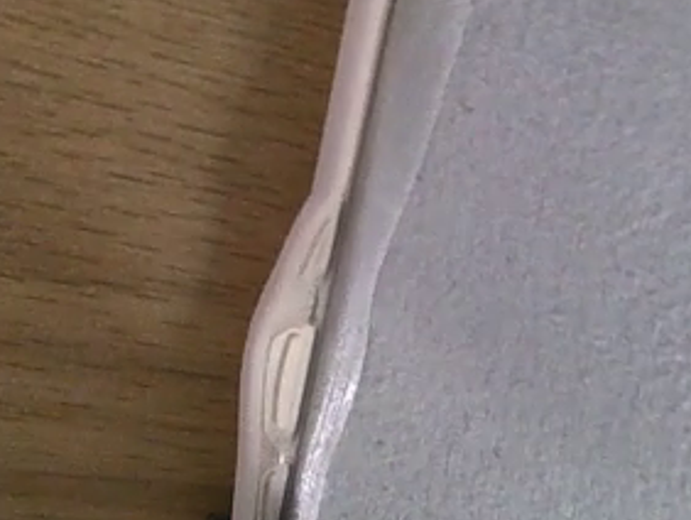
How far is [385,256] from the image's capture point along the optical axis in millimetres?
90

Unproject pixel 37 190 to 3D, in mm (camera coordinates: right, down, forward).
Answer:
(-26, -6, 79)

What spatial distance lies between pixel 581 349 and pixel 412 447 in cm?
2.0

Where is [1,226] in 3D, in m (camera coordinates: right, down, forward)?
(-0.029, -0.003, 0.079)

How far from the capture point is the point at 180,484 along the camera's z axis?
0.094 metres

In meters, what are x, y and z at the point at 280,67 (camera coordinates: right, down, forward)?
(-0.006, -0.017, 0.082)

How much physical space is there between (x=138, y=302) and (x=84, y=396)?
1.0 centimetres

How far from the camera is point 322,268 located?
89mm

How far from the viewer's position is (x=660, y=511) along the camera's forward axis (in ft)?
0.367

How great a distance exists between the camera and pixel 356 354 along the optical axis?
92 mm

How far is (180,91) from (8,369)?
2.9 cm

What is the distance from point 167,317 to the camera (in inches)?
3.43

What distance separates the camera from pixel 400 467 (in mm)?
98

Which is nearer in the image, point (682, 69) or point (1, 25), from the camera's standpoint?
point (1, 25)

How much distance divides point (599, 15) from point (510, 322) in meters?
0.030

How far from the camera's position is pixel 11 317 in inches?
3.23

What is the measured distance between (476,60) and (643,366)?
1.54 inches

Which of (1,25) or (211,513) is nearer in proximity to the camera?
(1,25)

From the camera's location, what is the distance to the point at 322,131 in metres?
0.085
